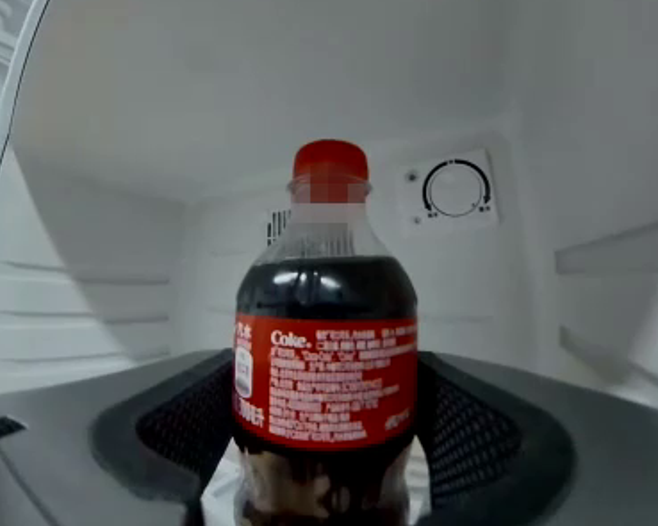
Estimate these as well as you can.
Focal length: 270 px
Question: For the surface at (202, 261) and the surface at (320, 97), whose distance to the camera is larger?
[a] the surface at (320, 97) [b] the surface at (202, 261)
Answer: [b]

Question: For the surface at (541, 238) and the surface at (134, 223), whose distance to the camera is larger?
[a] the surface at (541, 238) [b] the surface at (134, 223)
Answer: [b]

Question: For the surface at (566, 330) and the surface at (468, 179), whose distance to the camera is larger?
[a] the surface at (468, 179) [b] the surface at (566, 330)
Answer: [a]

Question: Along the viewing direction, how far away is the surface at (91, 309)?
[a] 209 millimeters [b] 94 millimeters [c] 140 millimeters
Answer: [a]

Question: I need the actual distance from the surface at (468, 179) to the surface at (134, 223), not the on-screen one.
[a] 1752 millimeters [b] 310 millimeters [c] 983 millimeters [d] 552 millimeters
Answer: [b]

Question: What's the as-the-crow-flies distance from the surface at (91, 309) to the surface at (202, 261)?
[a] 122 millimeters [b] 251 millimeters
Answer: [a]

